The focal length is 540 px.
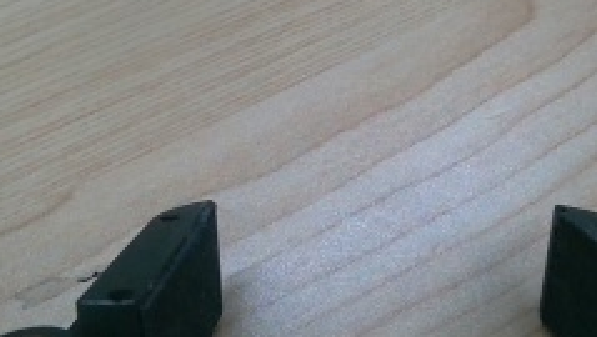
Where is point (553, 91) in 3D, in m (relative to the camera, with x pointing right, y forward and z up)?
(0.063, 0.132, 0.019)

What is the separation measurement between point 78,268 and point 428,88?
0.293 ft

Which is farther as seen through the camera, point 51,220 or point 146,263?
point 51,220

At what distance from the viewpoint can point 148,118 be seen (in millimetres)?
132

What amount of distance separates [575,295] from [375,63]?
0.079 metres

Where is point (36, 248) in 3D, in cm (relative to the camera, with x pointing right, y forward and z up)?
(-5.4, 11.4, -1.7)

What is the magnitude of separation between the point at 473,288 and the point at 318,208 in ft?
0.118

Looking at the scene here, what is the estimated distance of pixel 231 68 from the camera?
140mm

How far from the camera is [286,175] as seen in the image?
0.121 meters

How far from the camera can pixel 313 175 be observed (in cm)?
12.1

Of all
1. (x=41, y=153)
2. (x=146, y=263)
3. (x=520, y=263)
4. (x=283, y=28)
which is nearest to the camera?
(x=146, y=263)

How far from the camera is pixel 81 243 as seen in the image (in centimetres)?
11.4

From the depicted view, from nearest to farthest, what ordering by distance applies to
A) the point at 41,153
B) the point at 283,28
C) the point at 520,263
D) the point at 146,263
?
the point at 146,263 → the point at 520,263 → the point at 41,153 → the point at 283,28

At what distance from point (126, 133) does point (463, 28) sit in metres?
0.090

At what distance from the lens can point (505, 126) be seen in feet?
0.414

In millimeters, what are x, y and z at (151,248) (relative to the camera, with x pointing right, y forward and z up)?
(-20, 76, -11)

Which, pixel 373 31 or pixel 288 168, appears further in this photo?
pixel 373 31

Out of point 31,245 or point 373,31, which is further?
point 373,31

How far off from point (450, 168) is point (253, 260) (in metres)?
0.048

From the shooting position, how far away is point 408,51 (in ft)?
0.464

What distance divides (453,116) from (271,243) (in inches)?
2.11

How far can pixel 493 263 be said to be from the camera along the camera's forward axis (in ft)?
0.351

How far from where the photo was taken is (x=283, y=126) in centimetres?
12.9
